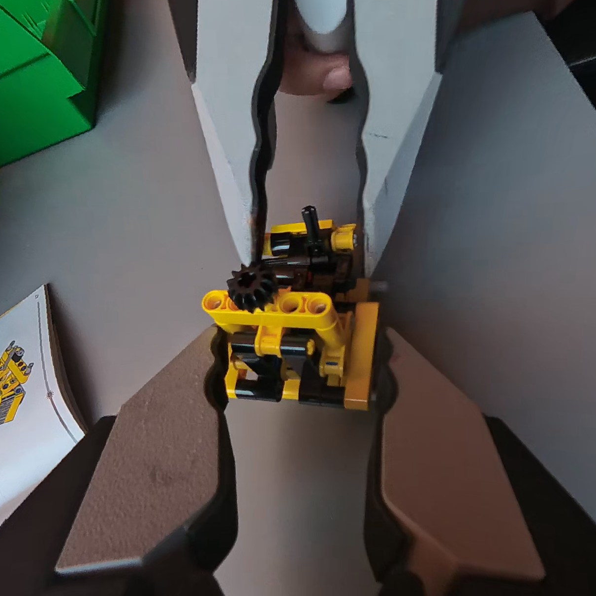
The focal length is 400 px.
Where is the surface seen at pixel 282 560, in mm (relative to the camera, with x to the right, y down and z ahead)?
(-6, 97, 131)

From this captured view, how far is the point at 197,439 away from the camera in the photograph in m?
0.08

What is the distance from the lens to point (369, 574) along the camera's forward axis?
0.12 meters

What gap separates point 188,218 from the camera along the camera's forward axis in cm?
23.7

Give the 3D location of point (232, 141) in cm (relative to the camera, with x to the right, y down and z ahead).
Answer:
(-2.2, -5.0, 14.3)

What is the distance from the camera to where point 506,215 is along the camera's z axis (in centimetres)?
17.7

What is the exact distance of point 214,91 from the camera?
0.471 feet

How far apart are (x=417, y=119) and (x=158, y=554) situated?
13.7 cm

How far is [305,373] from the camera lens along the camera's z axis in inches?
4.96

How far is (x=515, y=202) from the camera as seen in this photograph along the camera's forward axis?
0.589 ft

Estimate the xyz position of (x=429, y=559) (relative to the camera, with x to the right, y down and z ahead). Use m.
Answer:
(0.021, 0.042, 0.058)

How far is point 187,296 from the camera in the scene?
20.9 centimetres

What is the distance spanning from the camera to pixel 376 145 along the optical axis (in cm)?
13.7
